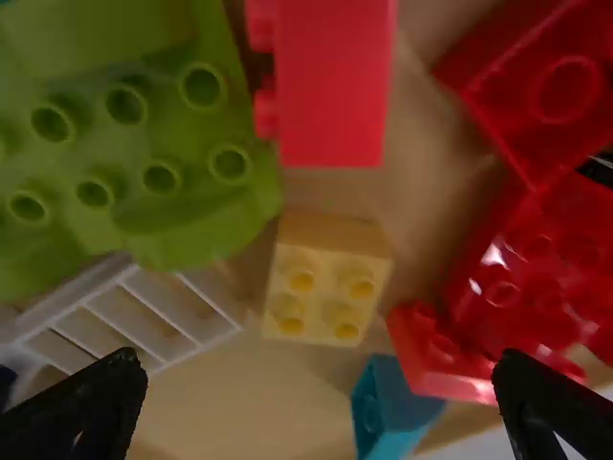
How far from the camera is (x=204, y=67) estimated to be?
71mm

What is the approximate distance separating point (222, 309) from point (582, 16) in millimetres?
115

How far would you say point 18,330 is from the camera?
0.418ft

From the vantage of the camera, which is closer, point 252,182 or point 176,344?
point 252,182

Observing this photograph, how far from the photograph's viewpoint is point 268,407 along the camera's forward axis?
173 mm

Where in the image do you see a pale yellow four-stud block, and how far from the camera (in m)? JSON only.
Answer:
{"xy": [328, 277], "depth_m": 0.104}

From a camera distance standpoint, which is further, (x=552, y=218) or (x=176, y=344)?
(x=176, y=344)

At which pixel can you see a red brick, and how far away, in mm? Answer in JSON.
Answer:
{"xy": [331, 86], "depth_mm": 67}

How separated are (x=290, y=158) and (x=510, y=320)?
8.7cm

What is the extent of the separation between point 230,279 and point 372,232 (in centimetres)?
5.1

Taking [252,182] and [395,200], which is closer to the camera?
[252,182]

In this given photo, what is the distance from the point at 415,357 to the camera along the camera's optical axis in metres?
0.116

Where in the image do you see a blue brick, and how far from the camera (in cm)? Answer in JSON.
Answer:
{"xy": [387, 418], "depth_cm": 13.3}

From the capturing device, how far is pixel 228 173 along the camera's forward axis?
0.084m

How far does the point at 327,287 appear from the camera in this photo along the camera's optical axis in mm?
105

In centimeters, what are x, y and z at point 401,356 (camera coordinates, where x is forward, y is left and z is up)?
(12.4, -2.9, -4.1)

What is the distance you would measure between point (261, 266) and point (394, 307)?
51 mm

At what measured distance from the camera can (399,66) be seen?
0.303 feet

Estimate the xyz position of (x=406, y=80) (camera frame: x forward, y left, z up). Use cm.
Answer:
(9.4, -2.3, 3.9)

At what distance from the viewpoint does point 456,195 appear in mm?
113
